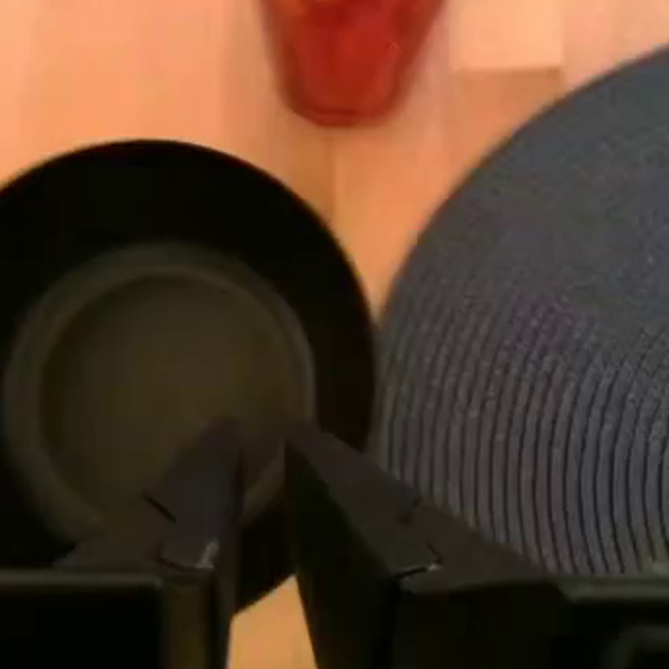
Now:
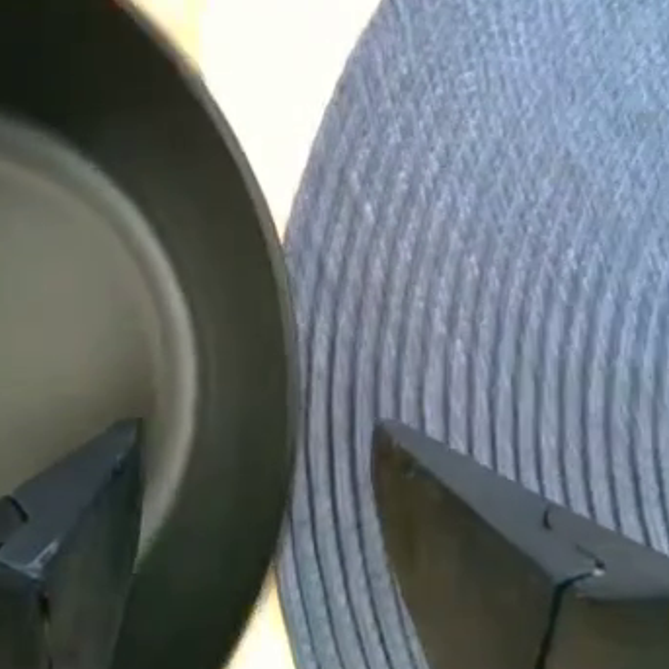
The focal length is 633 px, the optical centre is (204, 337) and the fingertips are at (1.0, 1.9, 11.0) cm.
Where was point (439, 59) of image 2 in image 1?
[476, 241]
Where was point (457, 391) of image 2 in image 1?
[470, 434]
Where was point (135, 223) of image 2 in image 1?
[287, 314]
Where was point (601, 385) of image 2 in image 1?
[561, 444]
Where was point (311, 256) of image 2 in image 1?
[388, 346]
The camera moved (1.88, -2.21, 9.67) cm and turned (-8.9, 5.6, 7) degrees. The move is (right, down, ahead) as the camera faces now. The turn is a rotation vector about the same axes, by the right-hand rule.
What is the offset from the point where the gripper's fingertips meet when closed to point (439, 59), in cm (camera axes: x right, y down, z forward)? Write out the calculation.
In image 1: (476, 241)
Lens distortion: small
With the camera's turn undone = (476, 241) rotated by (8.9, -5.6, -7) degrees = (395, 113)
Parallax in y = 113 - 59 = 54 px
Pixels from centre = 113 - 337 = -224 px
Depth = (focal length * move down - pixels from centre * move ahead) / parallax = (633 * (-2.21) - (-224) * 9.67) / 54 = (-1398.93 - (-2166.08)) / 54 = 767.15 / 54 = 14.2 cm
Right of the camera = (x - centre x) * depth / focal length = (439 - 204) * 14.2 / 633 = 5.3 cm
Down from the camera = (y - centre y) * depth / focal length = (59 - 337) * 14.2 / 633 = -6.2 cm
From the fingertips = (right, down, depth) - fingertips = (5.3, -6.2, 14.2) - (1.0, 1.9, 11.0) = (4.3, -8.1, 3.2) cm
Would the fingertips close on that exact spot? no
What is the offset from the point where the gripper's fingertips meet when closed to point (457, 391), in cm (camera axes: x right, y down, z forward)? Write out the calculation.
In image 1: (470, 434)
Lens distortion: small
With the camera's turn undone = (470, 434) rotated by (8.9, -5.6, -7) degrees = (402, 306)
Parallax in y = 306 - 391 = -85 px
Pixels from centre = 306 - 337 = -31 px
Depth = (focal length * move down - pixels from centre * move ahead) / parallax = (633 * (-2.21) - (-31) * 9.67) / (-85) = (-1398.93 - (-299.77)) / (-85) = -1099.16 / (-85) = 12.9 cm
Right of the camera = (x - centre x) * depth / focal length = (457 - 204) * 12.9 / 633 = 5.2 cm
Down from the camera = (y - centre y) * depth / focal length = (391 - 337) * 12.9 / 633 = 1.1 cm
From the fingertips = (right, down, depth) - fingertips = (5.2, 1.1, 12.9) - (1.0, 1.9, 11.0) = (4.2, -0.8, 1.9) cm
Would the fingertips close on that exact spot? no
